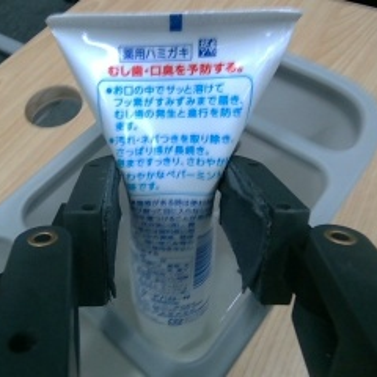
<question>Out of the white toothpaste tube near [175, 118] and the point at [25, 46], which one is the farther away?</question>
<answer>the point at [25, 46]</answer>
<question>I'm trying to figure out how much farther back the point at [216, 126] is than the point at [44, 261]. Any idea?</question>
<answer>2.9 cm</answer>
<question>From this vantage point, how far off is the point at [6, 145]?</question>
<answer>25.4 cm</answer>
